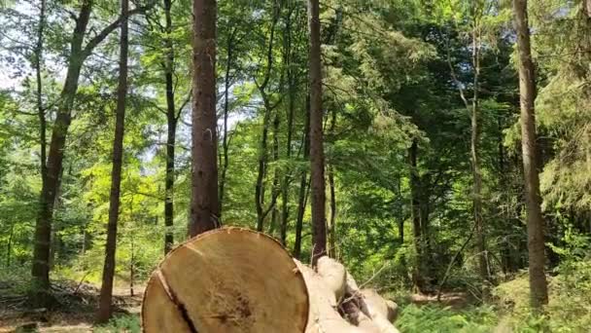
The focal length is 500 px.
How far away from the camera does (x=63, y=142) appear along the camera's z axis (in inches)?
524

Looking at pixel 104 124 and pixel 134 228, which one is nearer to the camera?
pixel 104 124

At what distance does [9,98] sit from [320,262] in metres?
10.8

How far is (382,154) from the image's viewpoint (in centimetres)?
1510

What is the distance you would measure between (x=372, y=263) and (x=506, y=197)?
222 inches

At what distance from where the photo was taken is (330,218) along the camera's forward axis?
19.8 metres

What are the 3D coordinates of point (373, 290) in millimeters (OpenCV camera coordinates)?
(900, 1426, 5770)

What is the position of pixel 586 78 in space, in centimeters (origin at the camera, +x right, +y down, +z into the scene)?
(482, -146, 830)

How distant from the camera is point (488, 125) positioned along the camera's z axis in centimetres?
1744

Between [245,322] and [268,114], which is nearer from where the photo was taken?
[245,322]

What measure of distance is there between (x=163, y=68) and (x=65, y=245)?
58.9 feet

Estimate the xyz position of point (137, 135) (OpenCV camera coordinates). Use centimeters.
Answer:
(-488, -95, 1548)

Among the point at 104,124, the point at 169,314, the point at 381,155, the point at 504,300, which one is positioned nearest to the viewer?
the point at 169,314

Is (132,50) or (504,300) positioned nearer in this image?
(504,300)

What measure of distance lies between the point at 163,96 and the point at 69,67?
20.5ft

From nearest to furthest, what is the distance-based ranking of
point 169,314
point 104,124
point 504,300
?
point 169,314
point 504,300
point 104,124

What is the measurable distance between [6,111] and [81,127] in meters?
2.17

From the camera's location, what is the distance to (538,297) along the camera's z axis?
8.16 meters

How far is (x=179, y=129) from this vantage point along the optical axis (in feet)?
60.9

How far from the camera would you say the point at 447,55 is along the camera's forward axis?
17562 millimetres

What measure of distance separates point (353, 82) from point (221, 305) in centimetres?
993

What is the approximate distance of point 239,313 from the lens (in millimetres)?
2957

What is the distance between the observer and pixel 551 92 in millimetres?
8625
